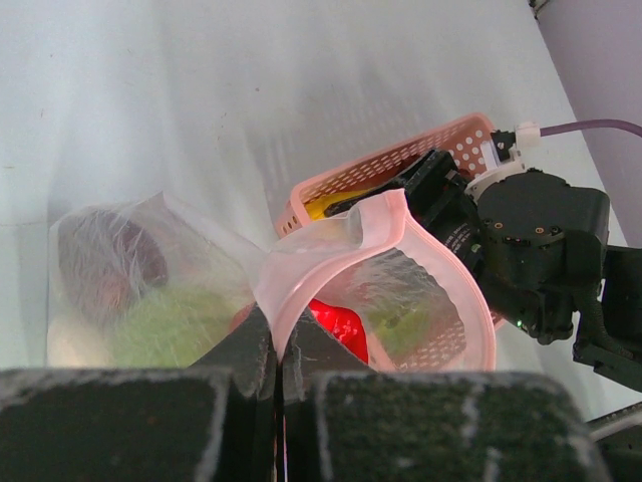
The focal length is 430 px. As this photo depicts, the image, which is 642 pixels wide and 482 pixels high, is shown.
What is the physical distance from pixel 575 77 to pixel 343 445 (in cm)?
98.3

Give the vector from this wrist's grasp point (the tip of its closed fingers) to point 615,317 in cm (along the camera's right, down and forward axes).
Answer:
(19.3, 2.8, 12.9)

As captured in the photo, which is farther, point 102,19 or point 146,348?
point 102,19

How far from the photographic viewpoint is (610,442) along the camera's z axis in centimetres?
55.0

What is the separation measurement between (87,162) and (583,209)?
39.5 cm

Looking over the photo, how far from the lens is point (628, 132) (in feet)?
2.524

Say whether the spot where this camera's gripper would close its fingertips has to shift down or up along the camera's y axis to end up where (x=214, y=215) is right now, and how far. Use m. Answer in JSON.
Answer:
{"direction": "up", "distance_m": 0.045}

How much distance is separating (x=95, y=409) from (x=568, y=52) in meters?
1.009

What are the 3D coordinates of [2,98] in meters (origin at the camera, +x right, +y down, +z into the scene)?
(-0.293, -0.131, 0.372)

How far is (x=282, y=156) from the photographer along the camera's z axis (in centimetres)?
48.6

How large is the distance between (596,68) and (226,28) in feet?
2.204

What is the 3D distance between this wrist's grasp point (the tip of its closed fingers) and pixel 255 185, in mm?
326

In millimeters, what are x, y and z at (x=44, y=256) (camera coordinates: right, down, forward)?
(-236, 13, 349)

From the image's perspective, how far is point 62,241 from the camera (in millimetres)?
354

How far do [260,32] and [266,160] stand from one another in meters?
0.177

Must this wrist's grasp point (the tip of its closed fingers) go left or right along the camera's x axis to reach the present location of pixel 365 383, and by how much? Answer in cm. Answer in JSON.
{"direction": "right", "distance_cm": 1.7}

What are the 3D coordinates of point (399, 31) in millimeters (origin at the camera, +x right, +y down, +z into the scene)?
(114, -307, 642)

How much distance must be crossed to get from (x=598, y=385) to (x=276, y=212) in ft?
1.588

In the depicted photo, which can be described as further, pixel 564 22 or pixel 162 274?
pixel 564 22

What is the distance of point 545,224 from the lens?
10.16 inches

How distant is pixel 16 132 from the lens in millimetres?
369

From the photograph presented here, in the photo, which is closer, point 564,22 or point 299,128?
point 299,128

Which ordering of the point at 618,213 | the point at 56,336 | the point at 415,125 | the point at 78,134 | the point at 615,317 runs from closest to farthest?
the point at 615,317 → the point at 56,336 → the point at 78,134 → the point at 415,125 → the point at 618,213

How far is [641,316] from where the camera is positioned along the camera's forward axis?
0.876ft

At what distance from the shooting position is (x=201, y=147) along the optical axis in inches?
17.54

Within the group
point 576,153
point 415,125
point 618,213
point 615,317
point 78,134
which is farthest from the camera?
point 618,213

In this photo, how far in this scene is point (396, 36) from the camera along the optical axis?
0.636 meters
